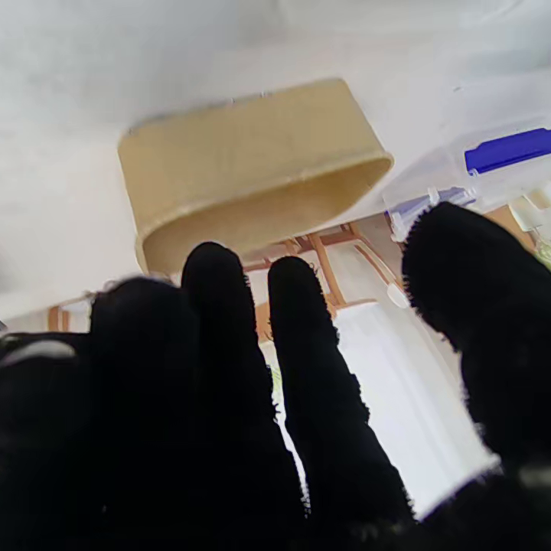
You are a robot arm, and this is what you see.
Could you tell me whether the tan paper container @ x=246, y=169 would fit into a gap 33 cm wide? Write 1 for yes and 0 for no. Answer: 1
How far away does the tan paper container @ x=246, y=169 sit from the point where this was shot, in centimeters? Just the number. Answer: 21.8
